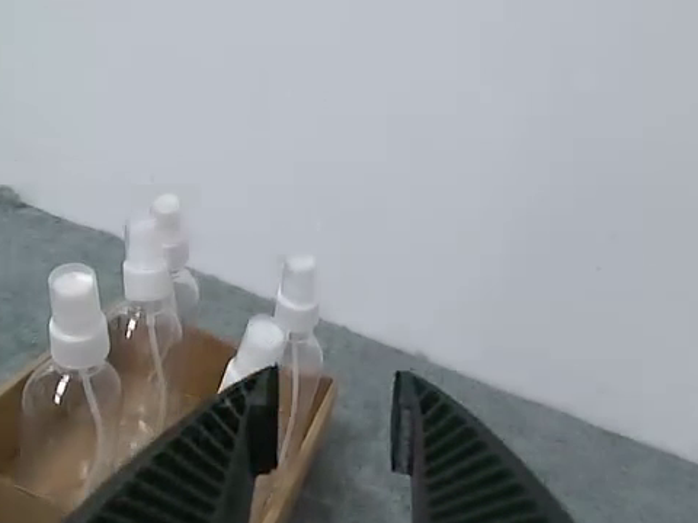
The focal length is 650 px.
The distance between the camera and the point at (67, 347) comes out to 26 centimetres.
The distance between the camera and the point at (642, 401) comes out to 51 centimetres.
The distance between the camera and the point at (384, 135) comes out to 50 centimetres.
The distance between the camera and the point at (140, 35) comes out to 53 centimetres.
The distance between the camera and the point at (298, 285) comes out to 32 centimetres.
The distance between the camera and the point at (486, 376) comes out to 54 centimetres.
The distance between the lens and the point at (579, 384) is 52 centimetres.
The distance from the point at (67, 347) to the point at (486, 376) is 36 centimetres.
